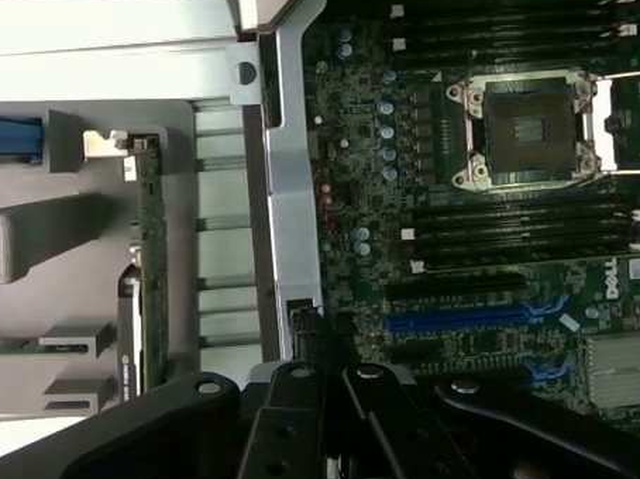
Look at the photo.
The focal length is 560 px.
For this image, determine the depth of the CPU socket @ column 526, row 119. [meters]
About 0.351 m.
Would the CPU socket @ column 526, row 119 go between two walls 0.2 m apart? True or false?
True.
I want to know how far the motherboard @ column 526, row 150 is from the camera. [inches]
About 13.8 in.
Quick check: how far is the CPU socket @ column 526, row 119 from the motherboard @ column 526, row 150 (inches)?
About 0.8 in.
